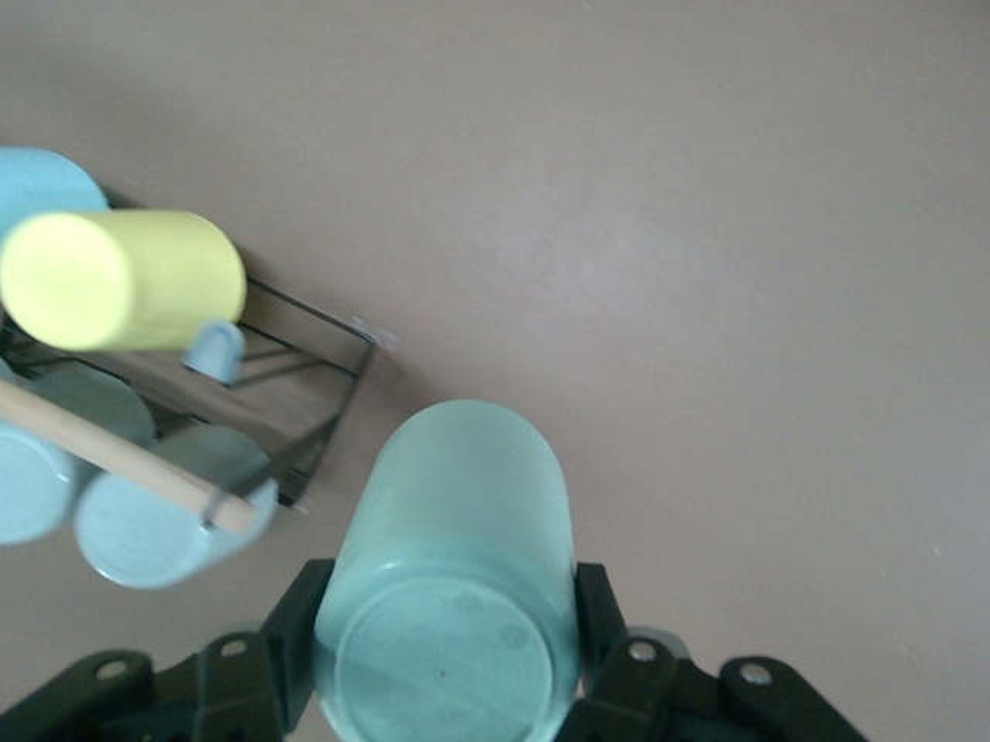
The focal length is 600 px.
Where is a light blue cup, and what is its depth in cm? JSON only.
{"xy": [444, 642], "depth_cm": 11.7}
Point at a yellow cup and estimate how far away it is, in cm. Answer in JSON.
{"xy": [132, 279], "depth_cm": 25.6}
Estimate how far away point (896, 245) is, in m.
0.402
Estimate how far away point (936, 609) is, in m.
0.436
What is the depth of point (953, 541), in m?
0.429
